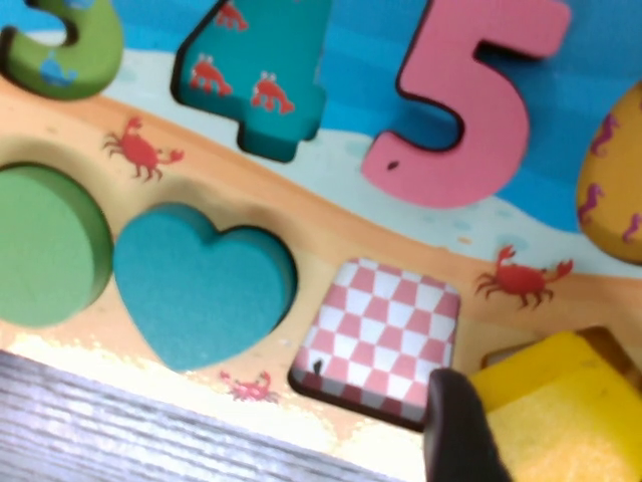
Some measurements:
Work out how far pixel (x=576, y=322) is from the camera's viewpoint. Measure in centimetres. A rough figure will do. 12 centimetres.
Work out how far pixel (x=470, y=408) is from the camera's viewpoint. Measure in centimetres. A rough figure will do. 10 centimetres.
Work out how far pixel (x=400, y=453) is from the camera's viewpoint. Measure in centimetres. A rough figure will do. 13 centimetres.
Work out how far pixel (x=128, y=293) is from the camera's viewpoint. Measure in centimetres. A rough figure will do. 13 centimetres.
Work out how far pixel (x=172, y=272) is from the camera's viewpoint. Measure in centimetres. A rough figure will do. 12 centimetres.
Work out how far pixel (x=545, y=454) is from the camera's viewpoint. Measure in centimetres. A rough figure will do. 10 centimetres.
